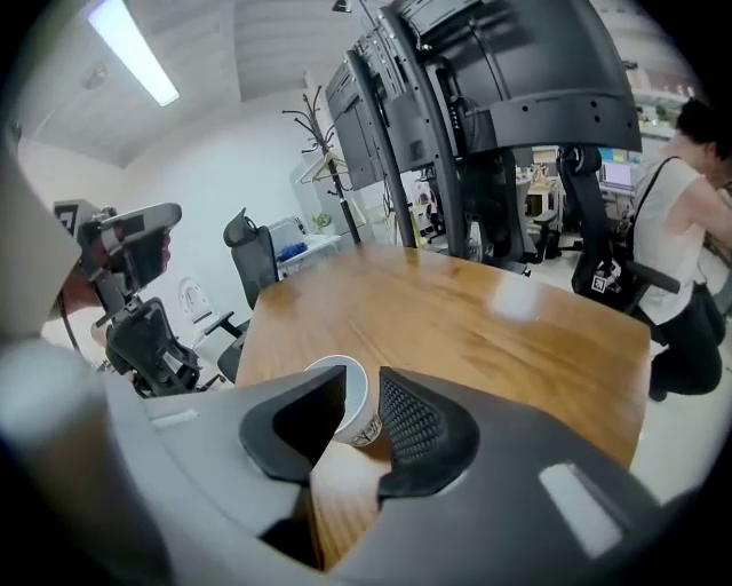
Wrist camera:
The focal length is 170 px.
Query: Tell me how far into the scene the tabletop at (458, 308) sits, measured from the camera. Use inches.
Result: The camera is 10.6 inches from the tabletop at (458, 308).
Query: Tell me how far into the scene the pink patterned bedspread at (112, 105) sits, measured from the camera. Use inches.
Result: I don't see the pink patterned bedspread anywhere in the frame.
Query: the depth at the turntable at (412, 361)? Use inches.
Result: I don't see the turntable anywhere in the frame.
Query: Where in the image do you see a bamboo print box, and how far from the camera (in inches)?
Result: I don't see the bamboo print box anywhere in the frame.
